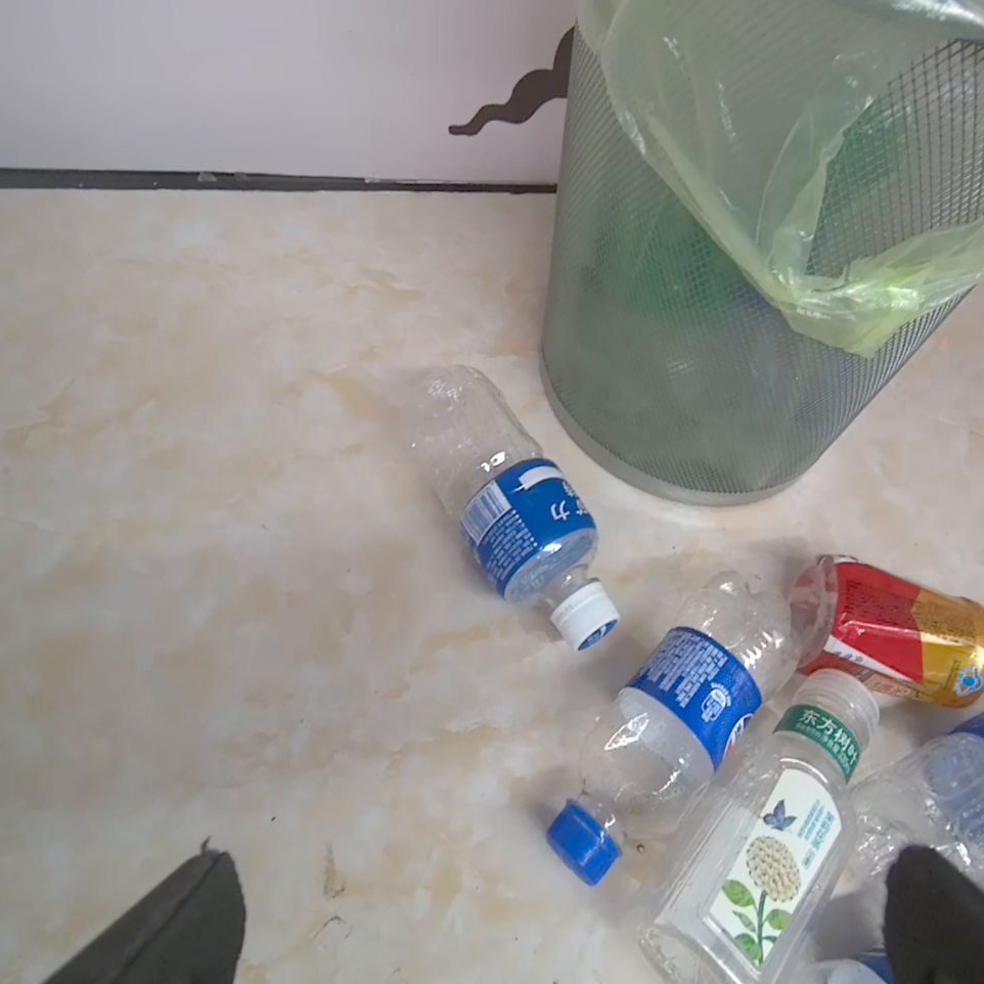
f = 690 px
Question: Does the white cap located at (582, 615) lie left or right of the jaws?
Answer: Right

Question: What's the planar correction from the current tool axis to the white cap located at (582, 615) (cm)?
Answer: Right by 1.6 cm, down by 11.2 cm

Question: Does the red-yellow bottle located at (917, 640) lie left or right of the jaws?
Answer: Right

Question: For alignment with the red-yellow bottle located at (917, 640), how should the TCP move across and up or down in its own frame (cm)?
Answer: Right by 18.9 cm, down by 13.0 cm

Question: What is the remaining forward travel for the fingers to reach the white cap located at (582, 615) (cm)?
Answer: 22.1 cm

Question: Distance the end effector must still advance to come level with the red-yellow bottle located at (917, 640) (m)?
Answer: 0.223 m

